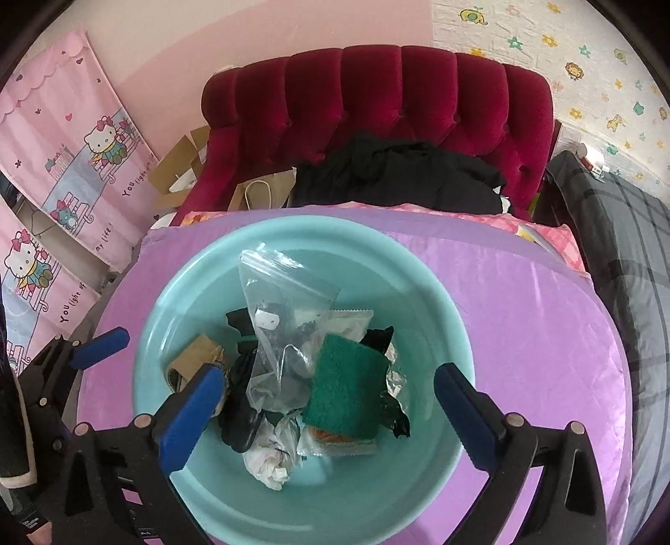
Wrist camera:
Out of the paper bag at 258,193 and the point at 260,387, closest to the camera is the point at 260,387.
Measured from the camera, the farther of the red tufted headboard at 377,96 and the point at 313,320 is the red tufted headboard at 377,96.
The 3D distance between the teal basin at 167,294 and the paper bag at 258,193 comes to 698 millimeters.
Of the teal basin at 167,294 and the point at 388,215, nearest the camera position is the teal basin at 167,294.
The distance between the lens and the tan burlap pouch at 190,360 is 200 millimeters.
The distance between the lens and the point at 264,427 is 199 millimeters.
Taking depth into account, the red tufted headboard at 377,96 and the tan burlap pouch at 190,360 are 860 millimeters apart.
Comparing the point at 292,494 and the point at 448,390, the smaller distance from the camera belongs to the point at 448,390.
